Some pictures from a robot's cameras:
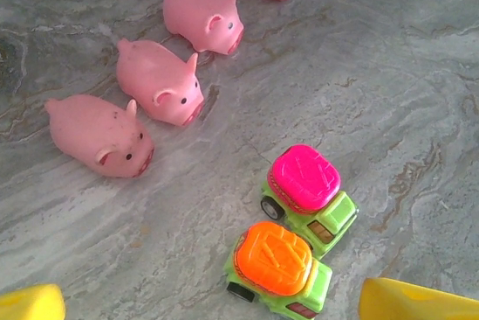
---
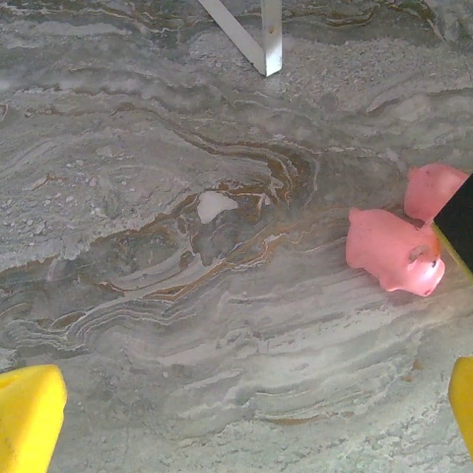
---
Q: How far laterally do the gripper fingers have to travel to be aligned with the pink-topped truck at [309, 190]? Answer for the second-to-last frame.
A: Right 4.4 centimetres.
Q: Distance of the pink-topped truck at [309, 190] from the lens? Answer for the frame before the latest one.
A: Approximately 14.8 centimetres.
